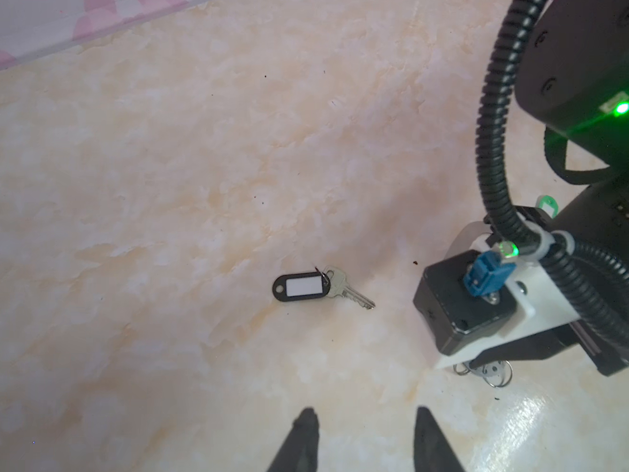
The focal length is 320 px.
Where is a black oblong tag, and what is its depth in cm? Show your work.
Position in the image: (307, 285)
Edge pixels: (271, 289), (330, 283)
Span in pixels = √((330 - 271)² + (289 - 283)²) = 59 px
Physical span ≈ 4.9 cm
Distance = focal length · physical span / span in pixels = 320 · 4.9 / 59 = 26.6 cm
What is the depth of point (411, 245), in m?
0.310
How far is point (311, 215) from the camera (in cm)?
30.6
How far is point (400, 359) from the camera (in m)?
0.265
